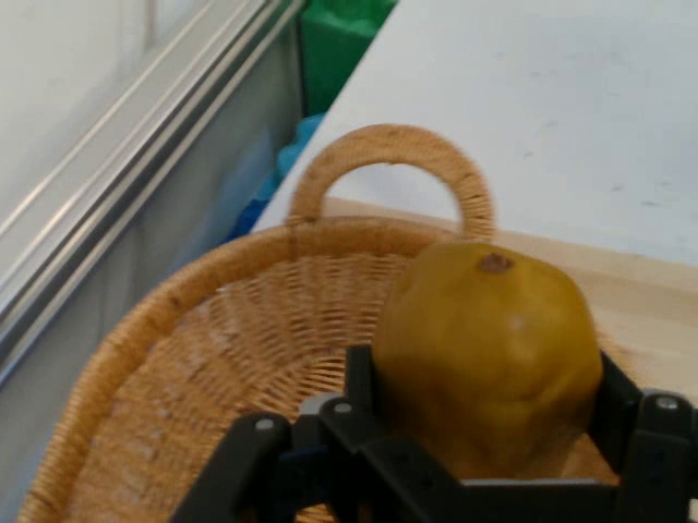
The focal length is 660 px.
Input: how far apart the yellow pear at (488, 353) and point (116, 473)
Use inches. Reply in plain English.
Output: Roughly 9.3 in in a straight line.
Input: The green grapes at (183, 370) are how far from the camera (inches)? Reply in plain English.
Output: The camera can't see the green grapes from here.
